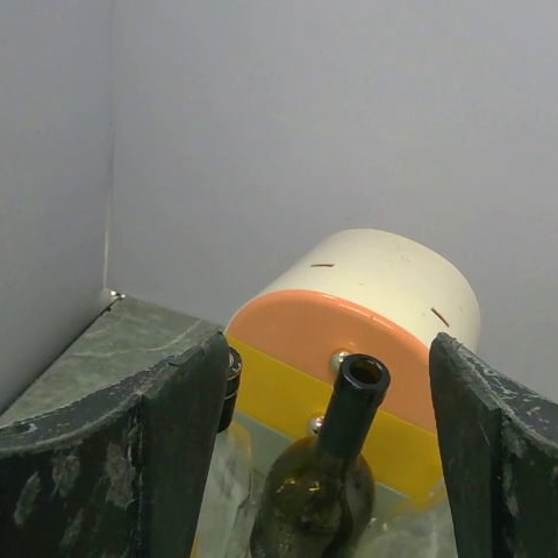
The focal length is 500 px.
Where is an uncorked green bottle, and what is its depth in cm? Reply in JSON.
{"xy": [340, 448], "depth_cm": 29.3}
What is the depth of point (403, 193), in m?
0.591
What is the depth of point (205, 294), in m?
0.706
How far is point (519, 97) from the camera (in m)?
0.519
